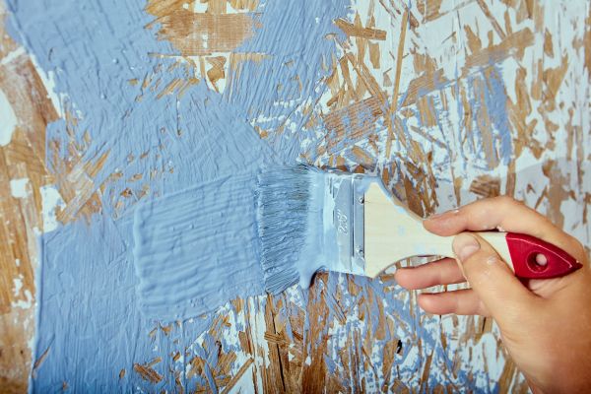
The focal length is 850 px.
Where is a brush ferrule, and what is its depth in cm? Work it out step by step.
Location: (346, 221)
Edges: (342, 172), (350, 273)
Apparent size = √((350 - 342)² + (273 - 172)²) = 101 px
Real size ≈ 6.2 cm
Distance from the camera = focal length × real size / apparent size = 850 × 6.2 / 101 = 52.2 cm
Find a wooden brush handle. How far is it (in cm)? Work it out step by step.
Location: (416, 240)
Edges: (364, 227), (579, 266)
Apparent size = √((579 - 364)² + (266 - 227)²) = 219 px
Real size ≈ 12.9 cm
Distance from the camera = focal length × real size / apparent size = 850 × 12.9 / 219 = 50.1 cm
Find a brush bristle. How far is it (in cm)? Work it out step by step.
Location: (283, 223)
Edges: (276, 294), (288, 168)
Apparent size = √((288 - 276)² + (294 - 168)²) = 127 px
Real size ≈ 7.9 cm
Distance from the camera = focal length × real size / apparent size = 850 × 7.9 / 127 = 52.9 cm
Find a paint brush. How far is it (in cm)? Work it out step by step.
Location: (363, 230)
Edges: (257, 216), (579, 263)
Apparent size = √((579 - 257)² + (263 - 216)²) = 325 px
Real size ≈ 20.2 cm
Distance from the camera = focal length × real size / apparent size = 850 × 20.2 / 325 = 52.8 cm
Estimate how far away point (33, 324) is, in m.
0.49
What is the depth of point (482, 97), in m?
0.59
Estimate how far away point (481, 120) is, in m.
0.60
